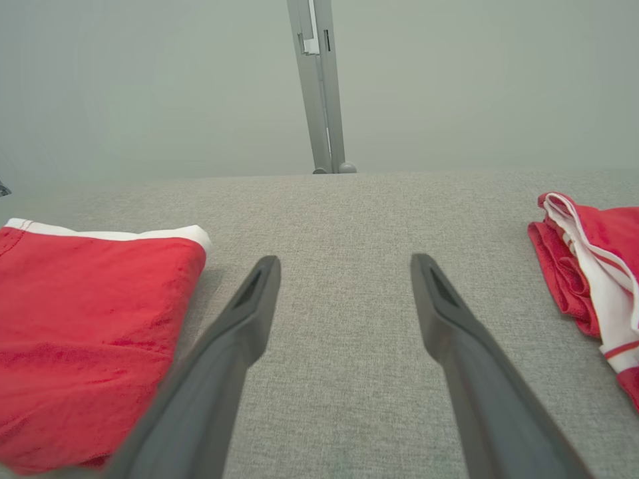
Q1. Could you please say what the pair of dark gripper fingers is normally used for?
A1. Grasping and holding objects

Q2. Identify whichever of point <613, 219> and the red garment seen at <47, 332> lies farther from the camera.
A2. Point <613, 219>

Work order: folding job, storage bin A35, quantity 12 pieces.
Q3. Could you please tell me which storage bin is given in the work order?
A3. The storage bin given in the work order is A35.

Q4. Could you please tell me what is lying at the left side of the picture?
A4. It is a piece of red fabric with a white edge along the top.

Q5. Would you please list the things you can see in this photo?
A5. Red and white fabric items, two gripper fingers, a grey surface, a metal post

